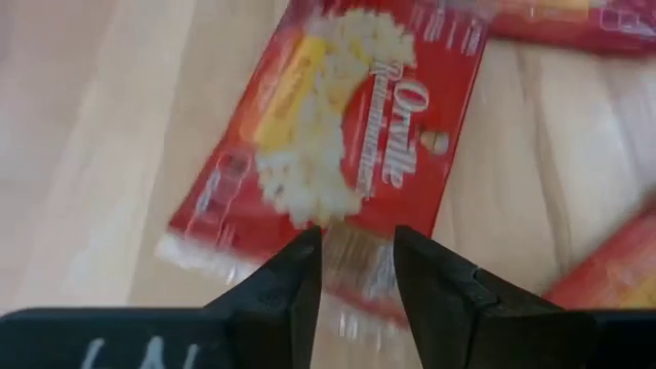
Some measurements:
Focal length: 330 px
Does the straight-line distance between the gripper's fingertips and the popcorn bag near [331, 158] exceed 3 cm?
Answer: Yes.
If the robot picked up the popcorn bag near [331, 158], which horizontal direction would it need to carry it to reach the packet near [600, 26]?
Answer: Right.
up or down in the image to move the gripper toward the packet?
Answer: Up.
